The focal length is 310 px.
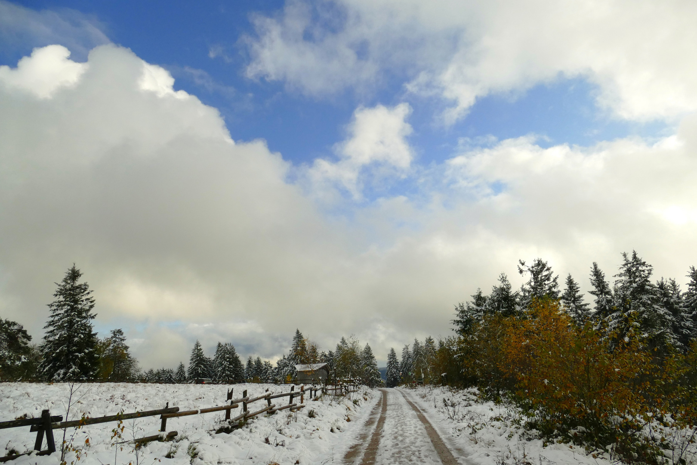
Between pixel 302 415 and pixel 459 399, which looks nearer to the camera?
pixel 302 415

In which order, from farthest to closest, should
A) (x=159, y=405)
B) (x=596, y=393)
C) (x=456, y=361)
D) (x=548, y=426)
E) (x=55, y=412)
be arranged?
1. (x=456, y=361)
2. (x=159, y=405)
3. (x=55, y=412)
4. (x=548, y=426)
5. (x=596, y=393)

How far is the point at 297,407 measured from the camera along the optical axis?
676 inches

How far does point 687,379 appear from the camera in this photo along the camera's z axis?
1022 cm

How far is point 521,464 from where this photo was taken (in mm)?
8586

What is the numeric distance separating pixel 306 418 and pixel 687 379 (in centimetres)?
1482

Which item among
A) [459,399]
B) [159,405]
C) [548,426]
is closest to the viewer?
[548,426]

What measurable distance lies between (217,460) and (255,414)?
438cm

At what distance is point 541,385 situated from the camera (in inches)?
409

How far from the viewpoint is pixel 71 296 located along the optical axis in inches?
1448

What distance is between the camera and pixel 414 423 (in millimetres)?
16266

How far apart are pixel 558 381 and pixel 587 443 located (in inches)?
73.0

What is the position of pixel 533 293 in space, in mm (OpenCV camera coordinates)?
(21381, 7077, 36250)

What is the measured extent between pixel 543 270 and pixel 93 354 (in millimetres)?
56218

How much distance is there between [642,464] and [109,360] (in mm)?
63840

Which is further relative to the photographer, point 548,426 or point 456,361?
point 456,361

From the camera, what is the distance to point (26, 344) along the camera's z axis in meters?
37.0

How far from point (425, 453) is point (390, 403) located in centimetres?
2067

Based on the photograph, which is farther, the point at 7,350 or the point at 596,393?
the point at 7,350

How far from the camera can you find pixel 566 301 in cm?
4416

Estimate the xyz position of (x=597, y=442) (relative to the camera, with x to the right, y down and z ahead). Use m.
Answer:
(7.28, 6.13, 9.17)

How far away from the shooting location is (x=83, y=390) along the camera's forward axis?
19.7m

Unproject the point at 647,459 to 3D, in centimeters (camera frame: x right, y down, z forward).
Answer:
(810, 615, 851)
